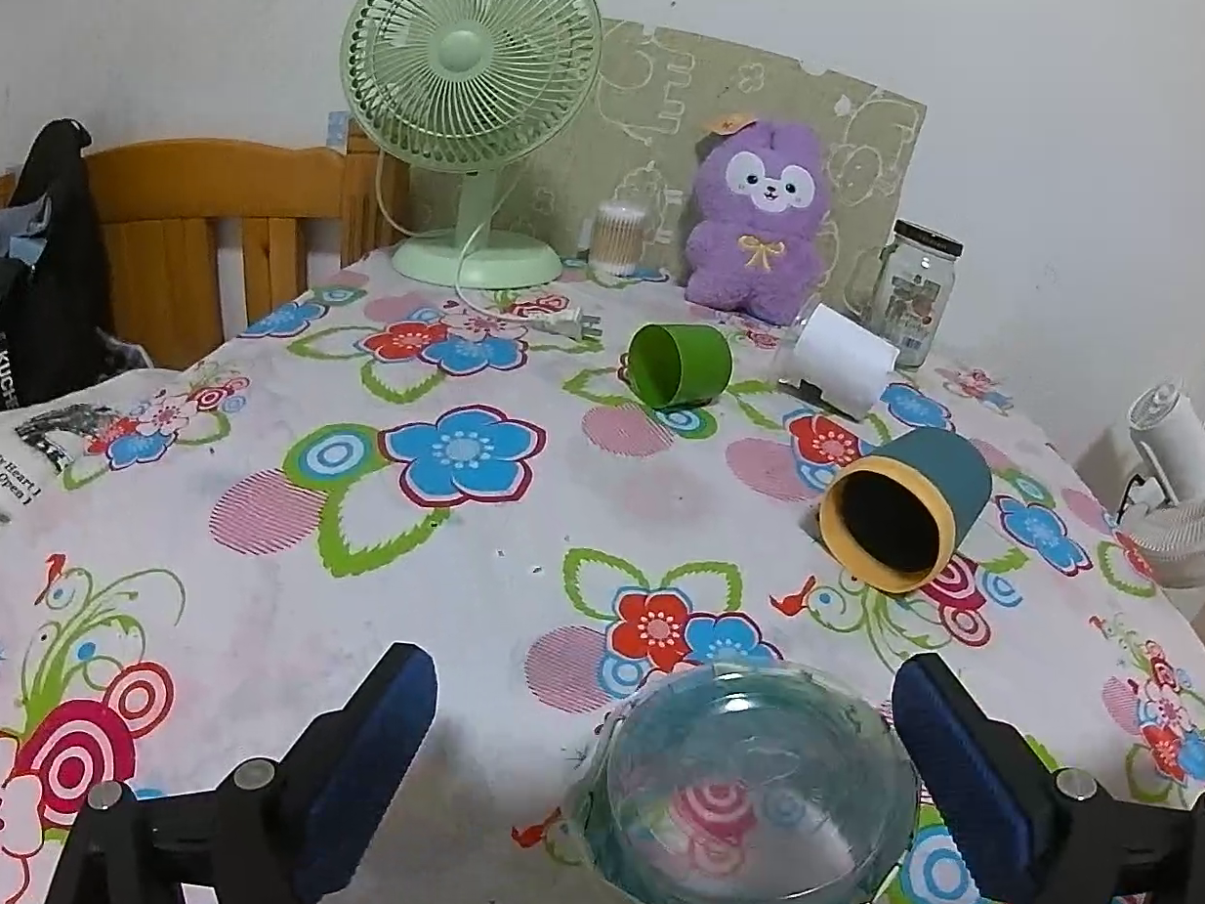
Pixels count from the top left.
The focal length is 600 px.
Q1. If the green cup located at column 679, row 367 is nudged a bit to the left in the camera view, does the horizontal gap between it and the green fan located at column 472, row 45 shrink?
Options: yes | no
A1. yes

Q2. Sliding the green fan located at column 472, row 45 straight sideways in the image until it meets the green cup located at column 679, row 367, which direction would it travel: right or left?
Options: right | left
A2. right

